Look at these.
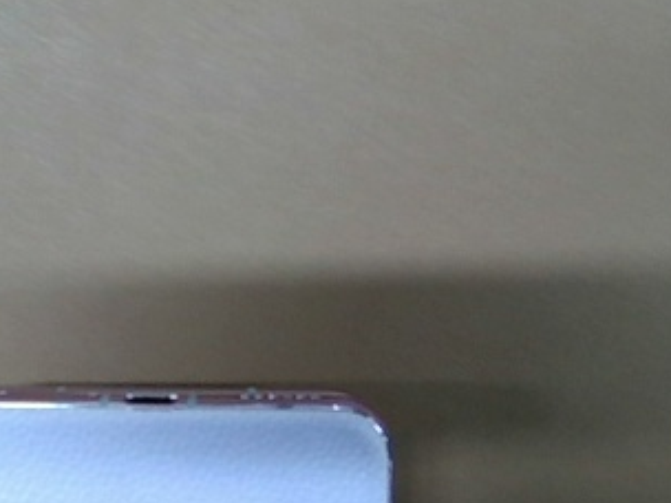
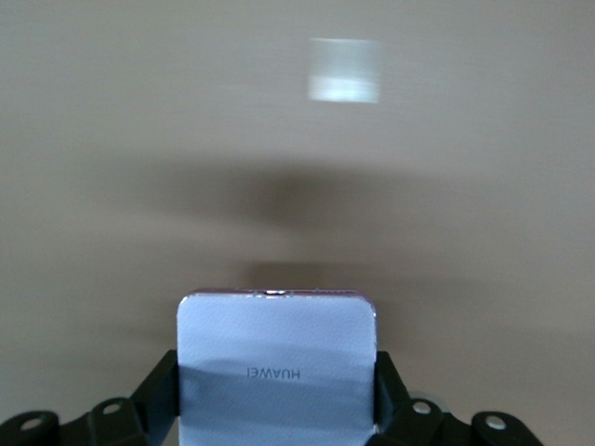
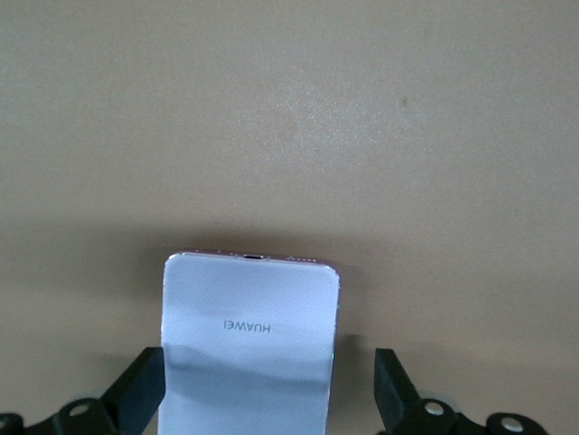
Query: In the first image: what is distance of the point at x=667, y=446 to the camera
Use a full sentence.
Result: The distance between the camera and the point at x=667, y=446 comes out to 6.6 in.
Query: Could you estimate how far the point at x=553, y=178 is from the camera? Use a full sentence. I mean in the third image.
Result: The point at x=553, y=178 has a depth from the camera of 6.4 in.
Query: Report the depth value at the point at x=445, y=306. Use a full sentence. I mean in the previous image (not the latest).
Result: The point at x=445, y=306 lies at roughly 8.2 in from the camera.
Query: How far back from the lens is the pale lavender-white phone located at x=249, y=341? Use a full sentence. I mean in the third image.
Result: Relative to the camera, the pale lavender-white phone located at x=249, y=341 sits at a depth of 5.9 in.
